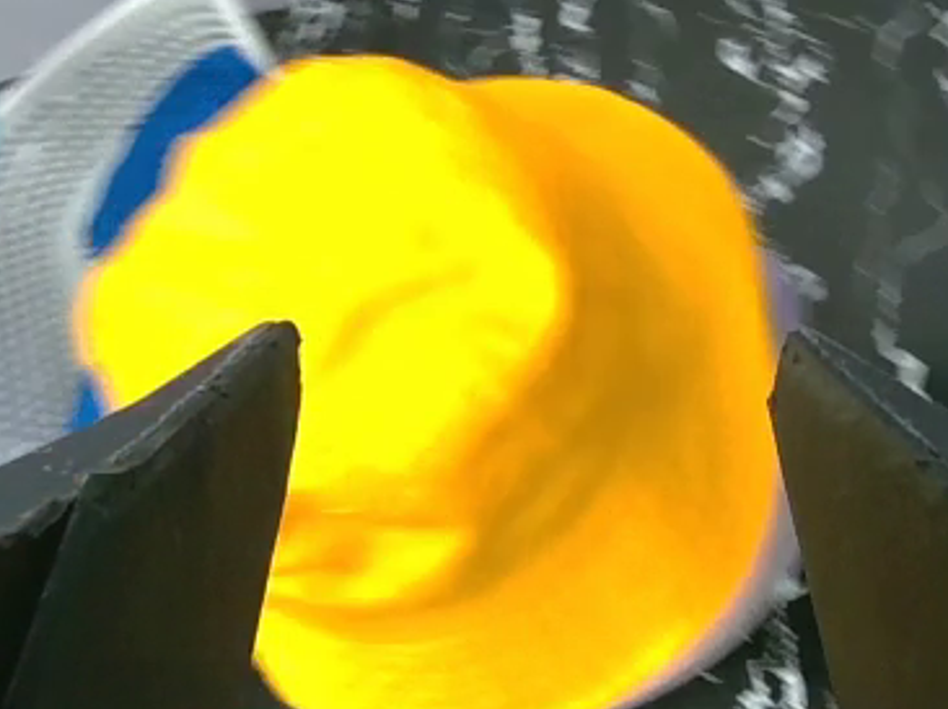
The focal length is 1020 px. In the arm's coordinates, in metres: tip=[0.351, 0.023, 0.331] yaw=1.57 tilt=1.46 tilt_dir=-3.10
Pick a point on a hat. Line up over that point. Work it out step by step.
Hat: pixel (514, 267)
Going straight down, the gripper lands at: (865, 676)
Gap right in the picture ≈ -0.037 m
Gap up in the picture ≈ 0.062 m
Picture right, in the arm's axes = (cos(yaw), sin(yaw)) = (cos(1.57), sin(1.57)) = (0.001, 1.000)
Picture up, in the arm's axes = (-sin(yaw), cos(yaw)) = (-1.000, 0.001)
Move = gap right × picture right + gap up × picture up = -0.037 × (0.001, 1.000) + 0.062 × (-1.000, 0.001) = (-0.062, -0.037) m
Goal = tip + move = (0.351, 0.023) + (-0.062, -0.037) = (0.289, -0.014) m
Distance to move = √((-0.062)² + (-0.037)²) = 0.072 m
Lined up to begin with (within 0.02 m)? 0.072 ≥ 0.02, so no
